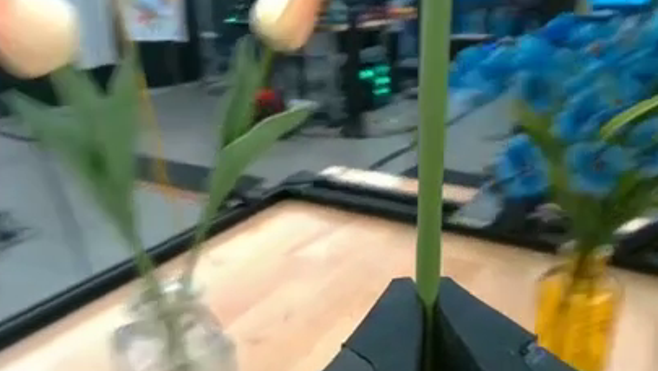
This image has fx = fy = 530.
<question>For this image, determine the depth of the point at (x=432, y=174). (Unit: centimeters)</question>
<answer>9.3 centimeters</answer>
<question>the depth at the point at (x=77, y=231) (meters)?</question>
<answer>2.824 meters</answer>
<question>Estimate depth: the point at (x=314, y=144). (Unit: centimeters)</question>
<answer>428.2 centimeters</answer>
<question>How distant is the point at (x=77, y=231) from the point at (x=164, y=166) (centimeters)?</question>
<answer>112.2 centimeters</answer>
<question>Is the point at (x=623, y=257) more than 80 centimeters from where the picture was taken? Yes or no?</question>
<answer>No</answer>
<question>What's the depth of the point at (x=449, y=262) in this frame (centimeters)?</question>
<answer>64.6 centimeters</answer>
